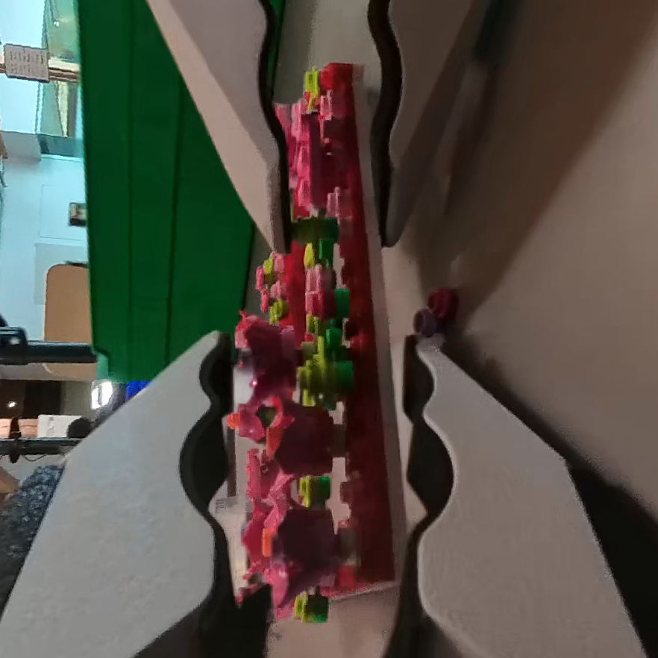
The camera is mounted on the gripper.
Which object has the greater depth, the spot at (x=590, y=492) or the lego build seen at (x=358, y=383)?
Answer: the lego build seen at (x=358, y=383)
Straight-line distance, the lego build seen at (x=358, y=383) to the spot at (x=274, y=525)? Give it in inches.
Answer: 1.4 inches
Taking depth into account, what's the distance between the green board seen at (x=153, y=150) and the spot at (x=519, y=245)? Give it in inches.
Answer: 11.1 inches
What's the length of the vector from the spot at (x=18, y=657) to the spot at (x=590, y=492)? Give it in inches.
Answer: 3.1 inches
Give the depth of the green board seen at (x=153, y=150) relative to the camera. Give it in inches.
Answer: 14.0 inches
